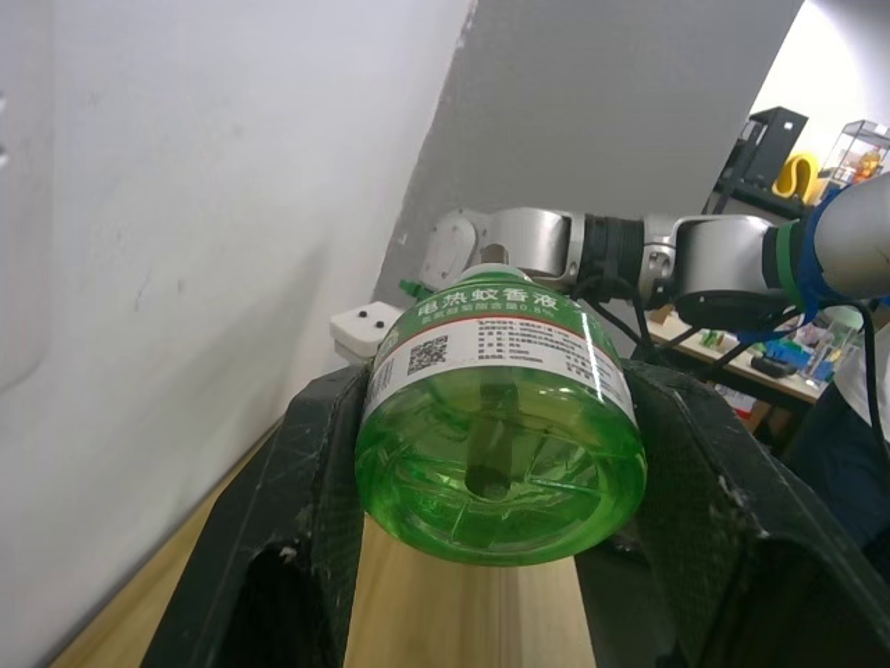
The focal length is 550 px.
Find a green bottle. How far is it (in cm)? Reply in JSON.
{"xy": [498, 451], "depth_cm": 7.6}
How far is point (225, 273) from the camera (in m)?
0.277
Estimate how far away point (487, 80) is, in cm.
66.7
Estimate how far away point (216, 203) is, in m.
0.243
